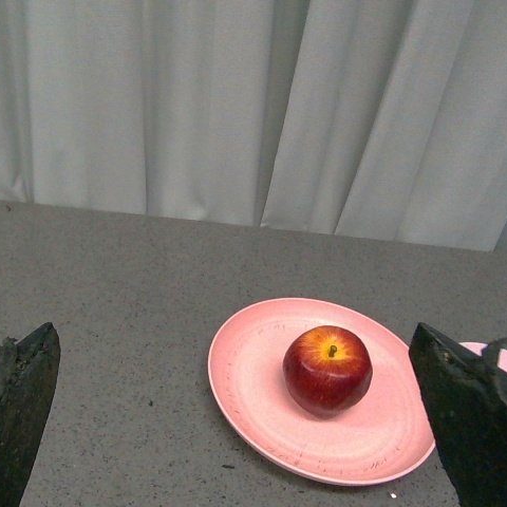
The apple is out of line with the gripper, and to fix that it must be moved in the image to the left.
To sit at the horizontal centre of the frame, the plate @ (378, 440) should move left.
